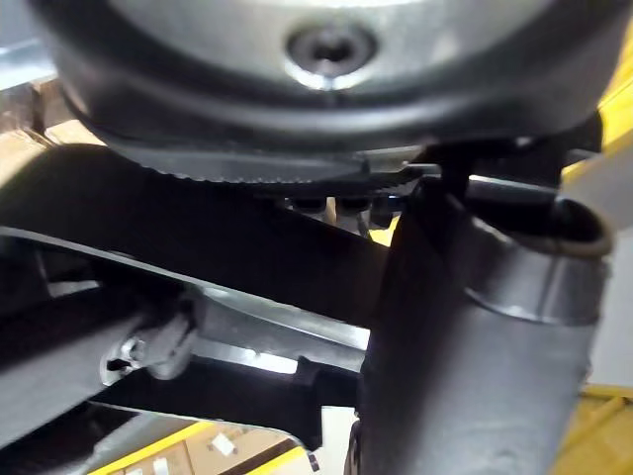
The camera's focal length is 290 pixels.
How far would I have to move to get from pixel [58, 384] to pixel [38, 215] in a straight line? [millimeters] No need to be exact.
50 millimeters.
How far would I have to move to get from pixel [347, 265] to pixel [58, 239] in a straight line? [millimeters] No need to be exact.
88 millimeters.
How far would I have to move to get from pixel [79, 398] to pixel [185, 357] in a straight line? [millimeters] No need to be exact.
45 millimeters.
